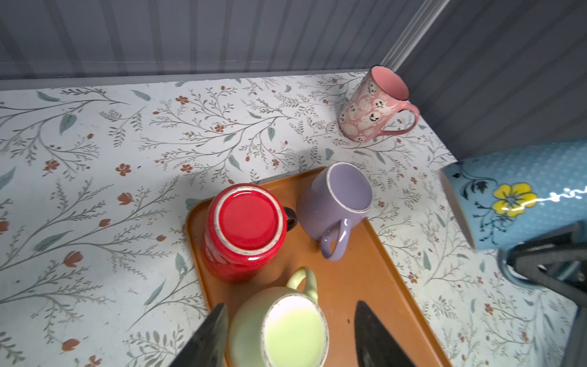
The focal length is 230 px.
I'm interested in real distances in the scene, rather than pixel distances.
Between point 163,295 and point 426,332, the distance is 35.7cm.
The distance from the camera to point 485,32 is 54.2cm.
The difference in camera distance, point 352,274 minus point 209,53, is -9.0cm.
